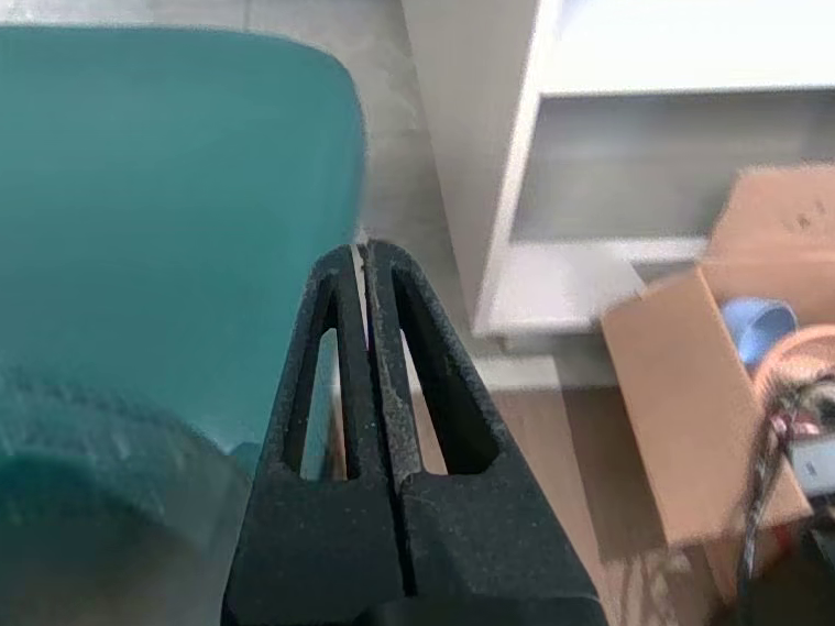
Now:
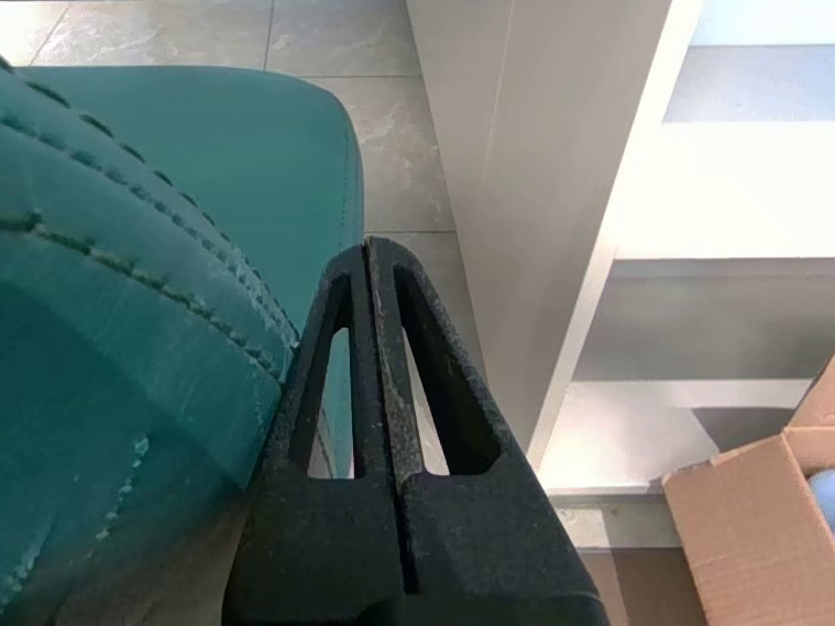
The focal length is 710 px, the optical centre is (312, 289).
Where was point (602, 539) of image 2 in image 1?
[553, 380]
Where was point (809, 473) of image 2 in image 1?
[721, 302]
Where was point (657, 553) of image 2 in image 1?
[599, 390]
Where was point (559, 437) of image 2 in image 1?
[504, 285]
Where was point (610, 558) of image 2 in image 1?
[560, 395]
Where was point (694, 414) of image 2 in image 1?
[632, 267]
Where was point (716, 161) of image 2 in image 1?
[632, 17]
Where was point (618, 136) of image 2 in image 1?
out of view
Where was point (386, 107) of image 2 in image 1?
[365, 24]
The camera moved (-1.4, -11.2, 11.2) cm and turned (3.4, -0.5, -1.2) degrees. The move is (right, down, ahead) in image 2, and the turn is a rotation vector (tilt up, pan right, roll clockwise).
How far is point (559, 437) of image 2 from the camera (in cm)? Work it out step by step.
Match in image 1: (504, 285)
Lens distortion: small
Corrected for the turn = (504, 285) rotated by (-3.4, 0.5, 1.2) degrees = (511, 331)
Parallax in y = 331 - 437 = -106 px
Pixels from centre = 331 - 289 = 42 px
Depth = (focal length * move down - pixels from centre * move ahead) / parallax = (710 * (-11.2) - 42 * 11.2) / (-106) = (-7952 - 470.4) / (-106) = -8422.4 / (-106) = 79.5 cm
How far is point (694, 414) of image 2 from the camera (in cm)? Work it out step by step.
Match in image 1: (632, 267)
Lens distortion: small
Corrected for the turn = (632, 267) rotated by (-3.4, 0.5, 1.2) degrees = (640, 316)
Parallax in y = 316 - 414 = -98 px
Pixels from centre = 316 - 289 = 27 px
Depth = (focal length * move down - pixels from centre * move ahead) / parallax = (710 * (-11.2) - 27 * 11.2) / (-98) = (-7952 - 302.4) / (-98) = -8254.4 / (-98) = 84.2 cm
